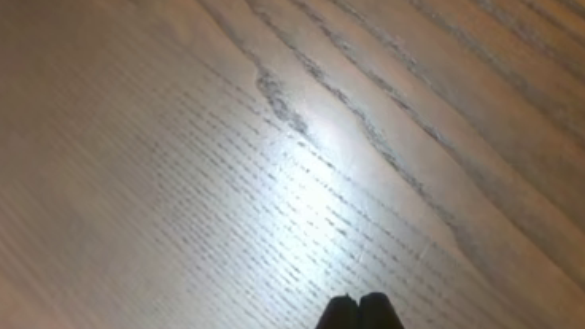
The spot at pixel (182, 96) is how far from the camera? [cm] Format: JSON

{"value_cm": 21.5}

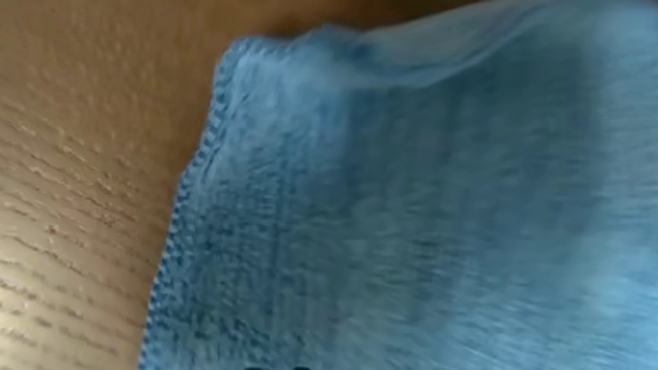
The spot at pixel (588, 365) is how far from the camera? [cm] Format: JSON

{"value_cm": 15.0}

